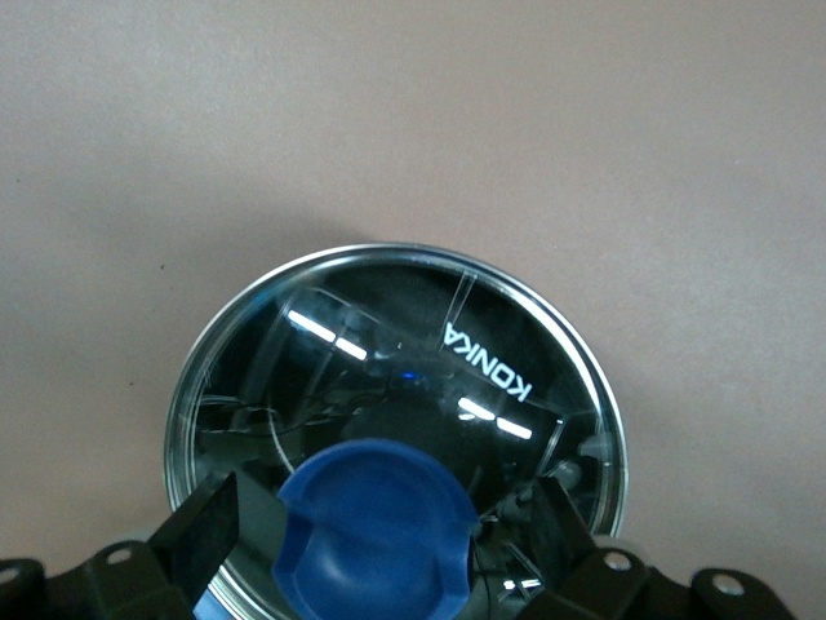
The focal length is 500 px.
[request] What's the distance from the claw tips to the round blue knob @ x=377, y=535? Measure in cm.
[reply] That's about 1.1cm.
